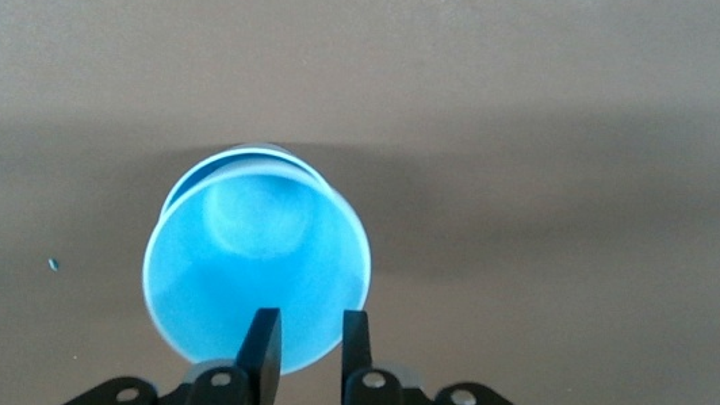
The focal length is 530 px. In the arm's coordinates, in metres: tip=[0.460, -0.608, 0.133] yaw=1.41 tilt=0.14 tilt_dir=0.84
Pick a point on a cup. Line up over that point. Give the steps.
Cup: pixel (257, 256)
Going straight down, the gripper lands at: (299, 253)
Error right in the picture ≈ -0.022 m
Error up in the picture ≈ -0.005 m
Picture right, in the arm's axes = (cos(yaw), sin(yaw)) = (cos(1.41), sin(1.41)) = (0.160, 0.987)
Picture up, in the arm's axes = (-sin(yaw), cos(yaw)) = (-0.987, 0.160)
Move = error right × picture right + error up × picture up = -0.022 × (0.160, 0.987) + (-0.005) × (-0.987, 0.160) = (0.001, -0.023) m
Target = tip + move = (0.460, -0.608) + (0.001, -0.023) = (0.461, -0.631) m
Length of the move = √(0.001² + (-0.023)²) = 0.023 m
Lined up to begin with (within 0.02 m)? 0.023 ≥ 0.02, so no
